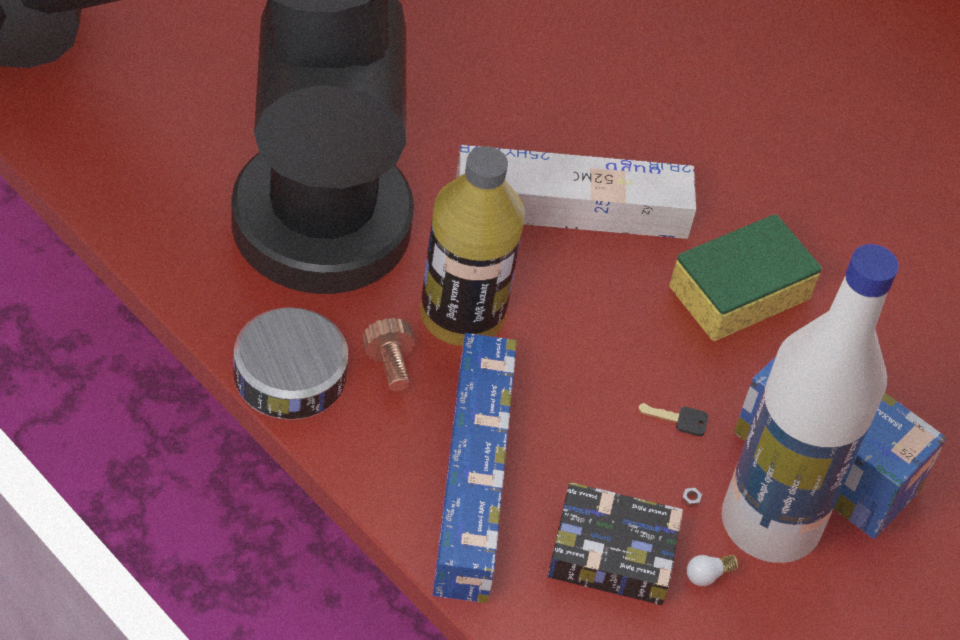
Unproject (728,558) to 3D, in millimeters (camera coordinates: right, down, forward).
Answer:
(179, 172, 1515)

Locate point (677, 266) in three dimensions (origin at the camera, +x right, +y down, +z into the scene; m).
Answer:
(0.156, -0.042, 1.660)

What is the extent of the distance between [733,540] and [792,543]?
4.7 cm

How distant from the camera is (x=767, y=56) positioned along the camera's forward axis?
73.29 inches

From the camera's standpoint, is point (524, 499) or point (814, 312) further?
point (814, 312)

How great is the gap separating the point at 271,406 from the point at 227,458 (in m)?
0.858

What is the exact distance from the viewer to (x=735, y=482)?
1.516 m

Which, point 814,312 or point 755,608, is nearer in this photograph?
point 755,608

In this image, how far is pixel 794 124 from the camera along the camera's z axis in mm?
1813

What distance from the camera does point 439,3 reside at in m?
1.858

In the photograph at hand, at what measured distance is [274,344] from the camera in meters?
1.565

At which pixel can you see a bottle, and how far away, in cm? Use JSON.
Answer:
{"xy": [812, 419], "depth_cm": 139.8}

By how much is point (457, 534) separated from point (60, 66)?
57.6 centimetres

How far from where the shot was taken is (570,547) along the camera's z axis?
4.896 ft

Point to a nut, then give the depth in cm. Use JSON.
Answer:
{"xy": [691, 493], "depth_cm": 156.2}

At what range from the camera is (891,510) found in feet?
5.044

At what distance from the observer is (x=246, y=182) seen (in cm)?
166.0

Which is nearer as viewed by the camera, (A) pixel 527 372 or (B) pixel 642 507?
(B) pixel 642 507

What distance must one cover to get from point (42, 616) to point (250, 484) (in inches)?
53.27
